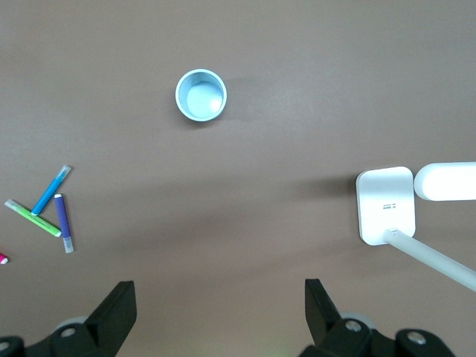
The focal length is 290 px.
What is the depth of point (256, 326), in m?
0.678
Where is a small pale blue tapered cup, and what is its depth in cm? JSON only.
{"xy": [201, 92], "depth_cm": 59.8}
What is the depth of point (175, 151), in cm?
61.9
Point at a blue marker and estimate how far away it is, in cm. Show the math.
Pixel: (58, 197)
Edges: (58, 194), (70, 252)
Size in the image = √((70 - 58)² + (252 - 194)²) = 59 px
Physical size ≈ 13.2 cm
Depth = focal length · physical size / size in the image = 290 · 13.2 / 59 = 64.9 cm
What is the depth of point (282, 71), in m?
0.598
